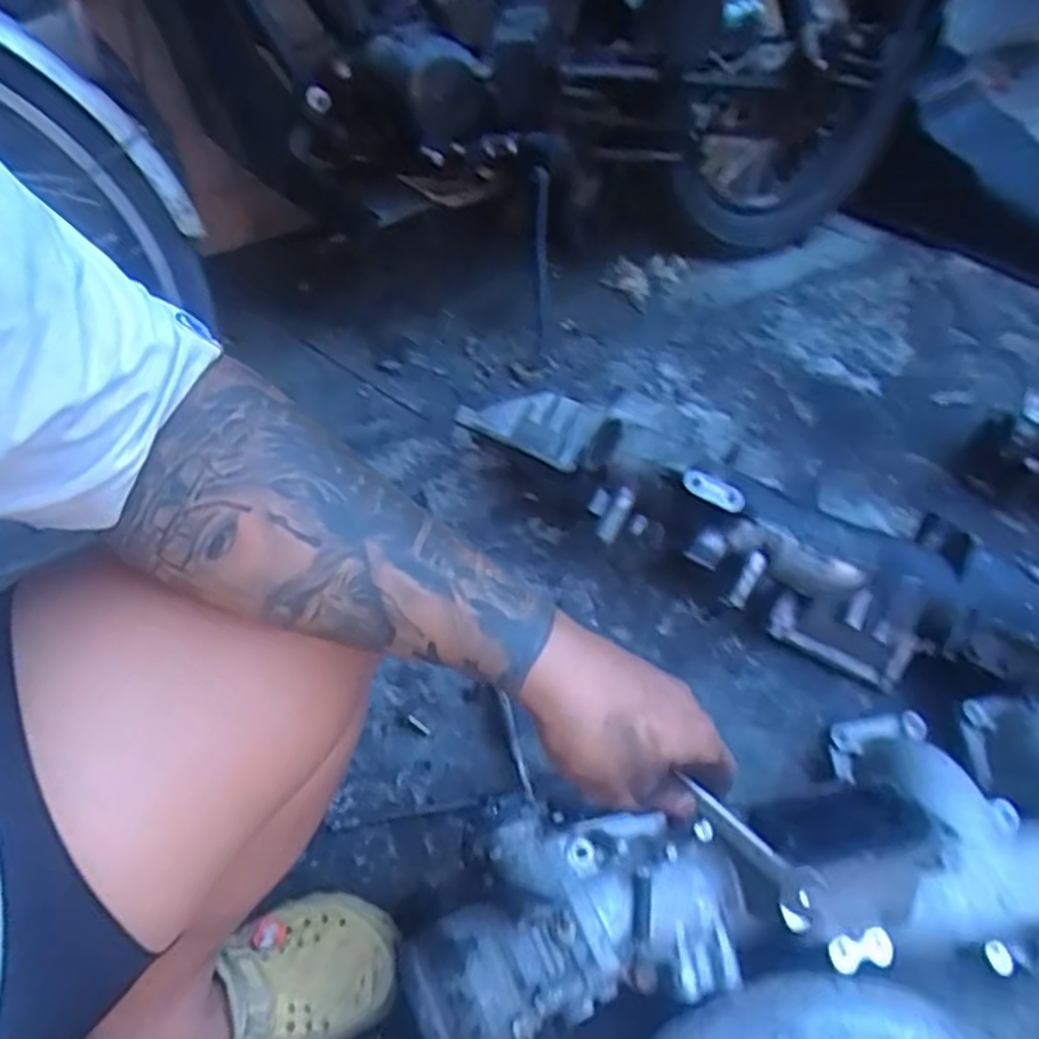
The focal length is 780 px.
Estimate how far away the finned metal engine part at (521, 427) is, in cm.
97.1
